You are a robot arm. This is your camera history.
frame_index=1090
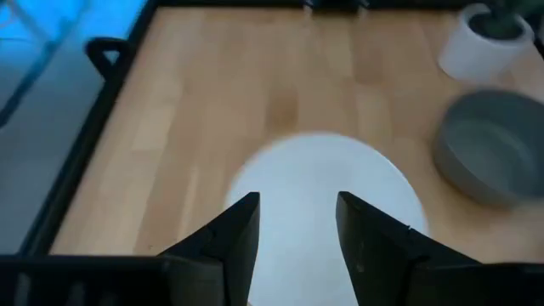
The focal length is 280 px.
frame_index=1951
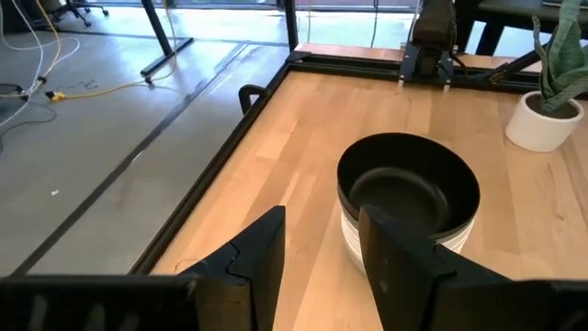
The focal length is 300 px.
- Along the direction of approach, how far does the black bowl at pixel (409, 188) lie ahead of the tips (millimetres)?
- About 262 mm.
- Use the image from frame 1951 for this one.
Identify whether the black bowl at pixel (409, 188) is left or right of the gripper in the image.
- Pretty sure it's right.
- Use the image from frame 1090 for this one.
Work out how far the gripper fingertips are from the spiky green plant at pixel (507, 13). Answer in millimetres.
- Distance is 440 mm.
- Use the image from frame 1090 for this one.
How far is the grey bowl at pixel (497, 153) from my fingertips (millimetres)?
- Looks like 393 mm.
